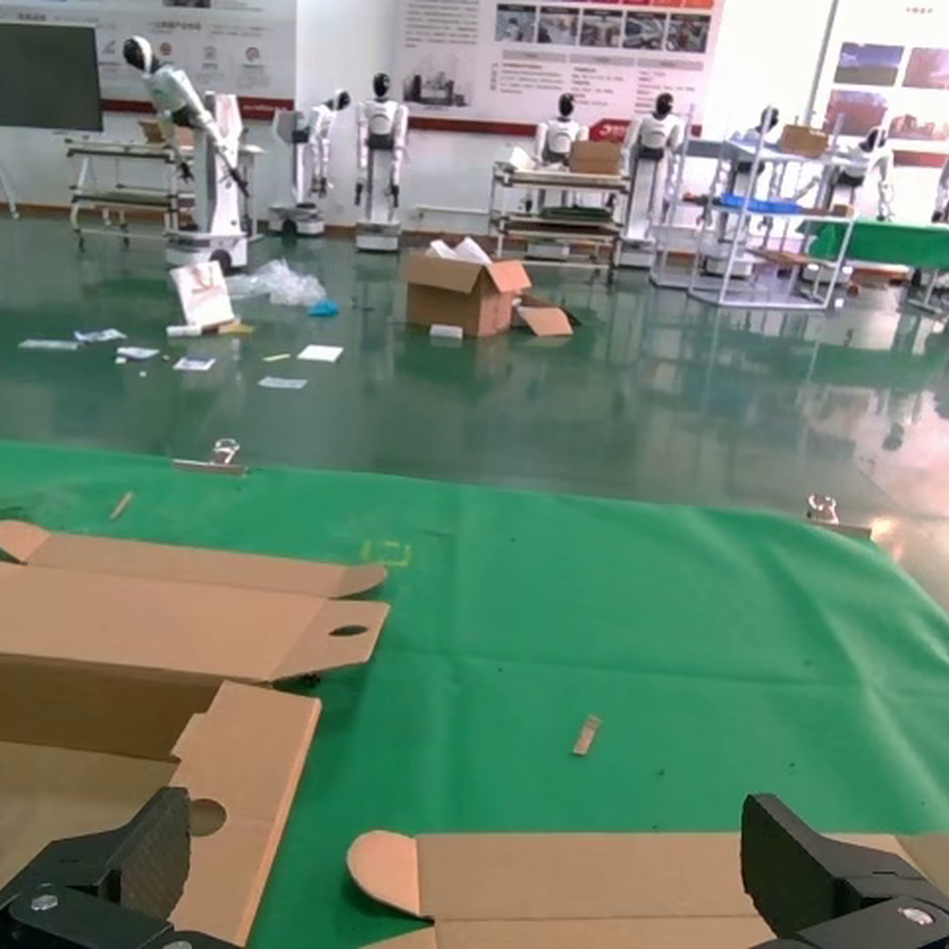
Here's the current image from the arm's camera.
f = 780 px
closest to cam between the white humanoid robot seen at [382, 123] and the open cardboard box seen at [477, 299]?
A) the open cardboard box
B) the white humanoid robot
A) the open cardboard box
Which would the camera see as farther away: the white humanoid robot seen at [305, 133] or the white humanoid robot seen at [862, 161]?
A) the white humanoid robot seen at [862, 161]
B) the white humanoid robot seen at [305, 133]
B) the white humanoid robot seen at [305, 133]
